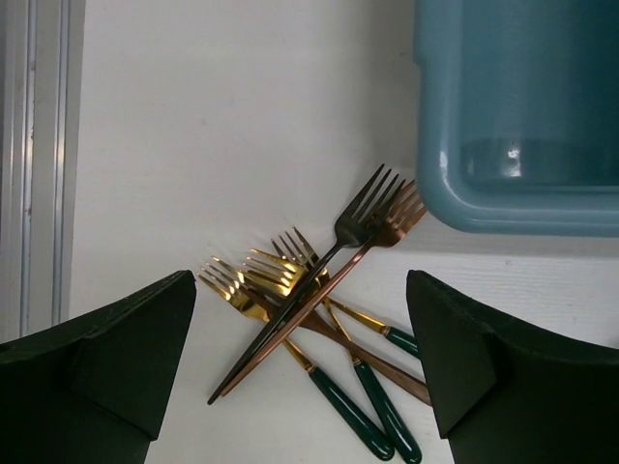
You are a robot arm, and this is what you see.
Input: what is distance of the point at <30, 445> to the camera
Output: 6.7 centimetres
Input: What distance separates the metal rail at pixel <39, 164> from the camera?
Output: 31.8 centimetres
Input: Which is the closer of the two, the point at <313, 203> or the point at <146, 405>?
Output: the point at <146, 405>
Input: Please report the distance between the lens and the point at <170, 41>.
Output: 28.6 centimetres
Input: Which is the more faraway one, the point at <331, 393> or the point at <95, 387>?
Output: the point at <331, 393>
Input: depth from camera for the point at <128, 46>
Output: 28.9 centimetres
